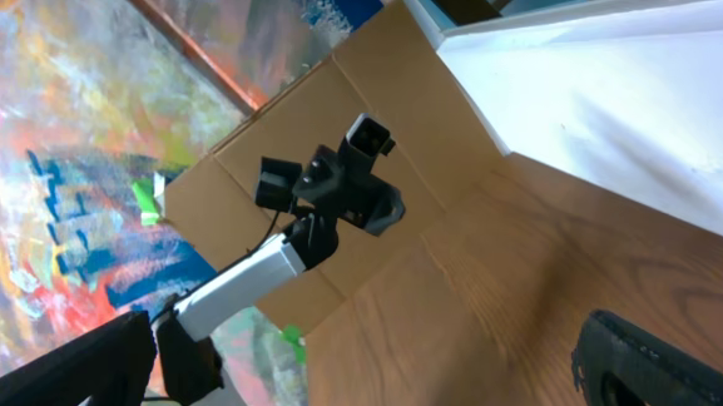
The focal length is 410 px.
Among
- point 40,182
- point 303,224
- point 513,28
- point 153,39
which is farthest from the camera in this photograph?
point 40,182

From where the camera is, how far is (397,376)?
0.850 meters

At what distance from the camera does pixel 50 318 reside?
1118 mm

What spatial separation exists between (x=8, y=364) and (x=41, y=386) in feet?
4.999

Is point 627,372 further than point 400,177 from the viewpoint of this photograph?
No

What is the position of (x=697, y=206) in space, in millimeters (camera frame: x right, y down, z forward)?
(465, 4, 578)

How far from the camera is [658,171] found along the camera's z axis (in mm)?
594

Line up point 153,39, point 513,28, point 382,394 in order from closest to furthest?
point 513,28, point 382,394, point 153,39

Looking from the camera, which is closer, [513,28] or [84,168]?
[513,28]

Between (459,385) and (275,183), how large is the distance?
0.490 metres

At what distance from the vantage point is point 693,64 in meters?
0.392

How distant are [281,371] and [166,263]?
498 mm

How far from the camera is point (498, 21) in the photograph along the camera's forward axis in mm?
719

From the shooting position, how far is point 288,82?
1007 mm

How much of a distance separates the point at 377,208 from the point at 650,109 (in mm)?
349

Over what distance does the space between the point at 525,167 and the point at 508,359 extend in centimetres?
52.9

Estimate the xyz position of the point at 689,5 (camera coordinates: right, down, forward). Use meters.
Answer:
(0.288, -0.173, 0.363)

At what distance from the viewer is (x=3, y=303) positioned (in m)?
1.082

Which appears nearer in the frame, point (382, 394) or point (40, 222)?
point (382, 394)

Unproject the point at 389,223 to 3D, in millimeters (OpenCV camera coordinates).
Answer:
(32, 24, 487)

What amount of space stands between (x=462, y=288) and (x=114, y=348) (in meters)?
0.879

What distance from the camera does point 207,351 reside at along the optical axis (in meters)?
0.555

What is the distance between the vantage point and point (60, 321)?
112.5cm
